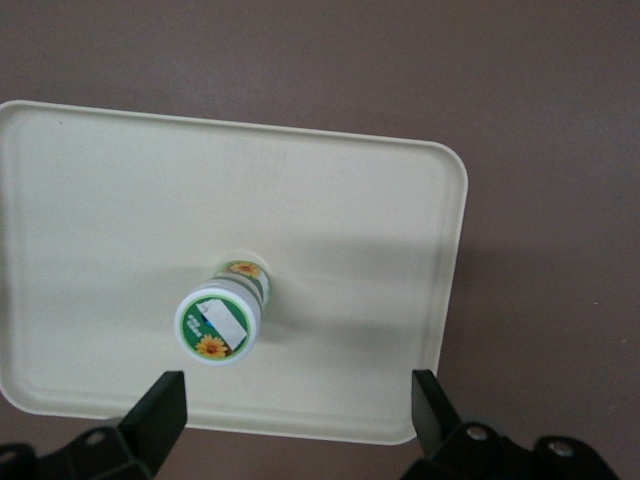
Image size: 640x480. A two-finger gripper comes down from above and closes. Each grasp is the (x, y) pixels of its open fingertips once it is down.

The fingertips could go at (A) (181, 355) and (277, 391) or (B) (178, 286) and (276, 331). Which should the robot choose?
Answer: B

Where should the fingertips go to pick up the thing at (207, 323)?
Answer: [[180, 282], [271, 339]]

